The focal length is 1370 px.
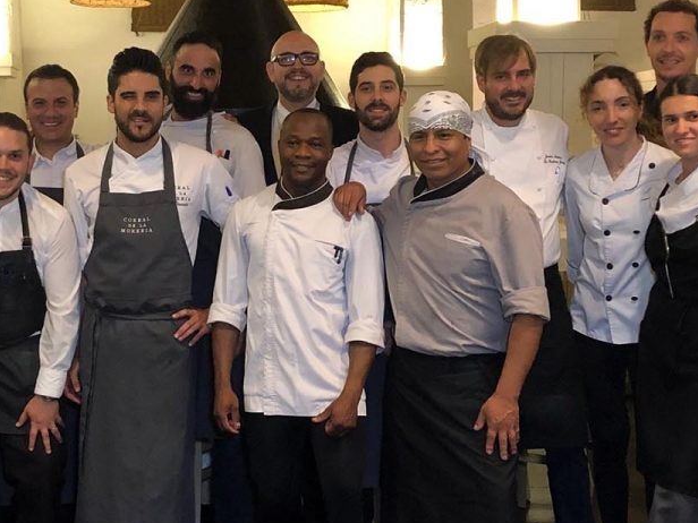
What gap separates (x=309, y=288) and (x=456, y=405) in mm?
460

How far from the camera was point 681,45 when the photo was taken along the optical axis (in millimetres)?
4110

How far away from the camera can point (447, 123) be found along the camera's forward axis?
3257 millimetres

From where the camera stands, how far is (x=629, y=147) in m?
3.80

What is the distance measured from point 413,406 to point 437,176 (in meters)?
0.56

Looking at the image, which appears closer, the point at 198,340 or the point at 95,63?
the point at 198,340

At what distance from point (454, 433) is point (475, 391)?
0.11 m

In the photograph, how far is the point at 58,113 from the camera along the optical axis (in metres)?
4.04

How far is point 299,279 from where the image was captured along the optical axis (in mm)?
3402

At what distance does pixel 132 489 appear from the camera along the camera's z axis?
142 inches

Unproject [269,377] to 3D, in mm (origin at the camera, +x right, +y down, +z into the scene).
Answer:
(-199, 289, 3405)

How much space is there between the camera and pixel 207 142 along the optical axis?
410 centimetres

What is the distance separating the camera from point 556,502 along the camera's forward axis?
3.90 m

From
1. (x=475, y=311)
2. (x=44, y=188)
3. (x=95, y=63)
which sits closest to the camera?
(x=475, y=311)

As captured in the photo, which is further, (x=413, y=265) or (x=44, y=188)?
(x=44, y=188)

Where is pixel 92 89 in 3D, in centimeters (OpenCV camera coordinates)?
(-200, -134, 1063)

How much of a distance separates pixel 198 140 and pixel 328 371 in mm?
1032

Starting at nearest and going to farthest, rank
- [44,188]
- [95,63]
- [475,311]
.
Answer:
[475,311] → [44,188] → [95,63]

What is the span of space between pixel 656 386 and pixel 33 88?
77.6 inches

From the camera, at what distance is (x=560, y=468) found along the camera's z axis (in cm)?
386

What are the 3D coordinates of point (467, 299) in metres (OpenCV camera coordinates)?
(0.28, 0.09, 3.29)

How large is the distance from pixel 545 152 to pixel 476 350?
80 centimetres
